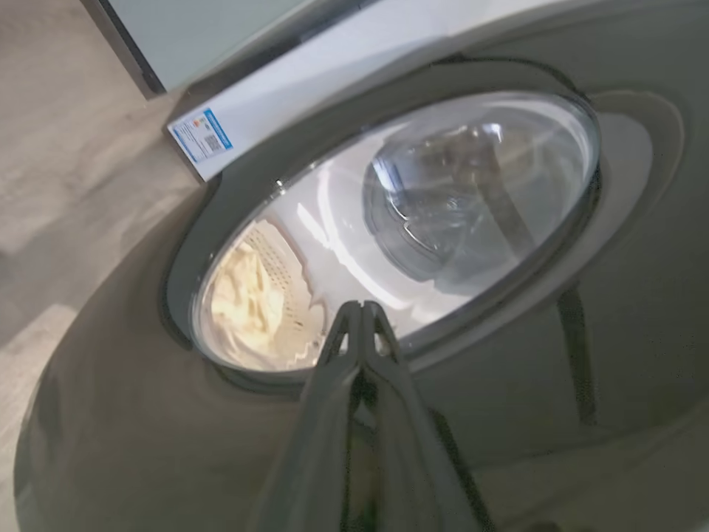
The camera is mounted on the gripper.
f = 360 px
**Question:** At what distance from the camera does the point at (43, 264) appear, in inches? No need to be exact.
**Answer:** About 19 inches from the camera.

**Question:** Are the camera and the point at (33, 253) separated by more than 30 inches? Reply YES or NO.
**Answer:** NO.

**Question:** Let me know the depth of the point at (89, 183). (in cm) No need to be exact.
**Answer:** That's 54 centimetres.

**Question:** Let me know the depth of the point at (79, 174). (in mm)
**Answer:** Around 530 millimetres.

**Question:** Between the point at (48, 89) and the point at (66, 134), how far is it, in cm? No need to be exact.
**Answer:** roughly 7 centimetres

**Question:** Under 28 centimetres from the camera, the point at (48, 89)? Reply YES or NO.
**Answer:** NO.

